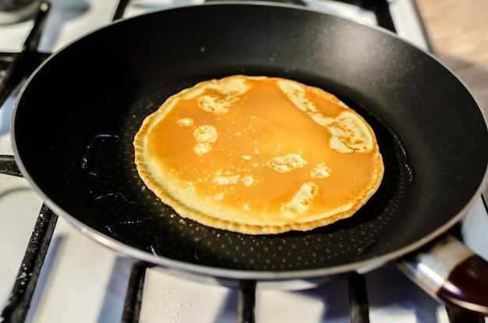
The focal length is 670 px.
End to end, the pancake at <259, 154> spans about 138mm.
